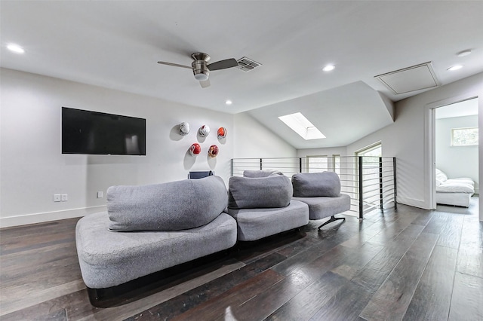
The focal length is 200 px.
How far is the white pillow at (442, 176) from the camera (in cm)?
502.5
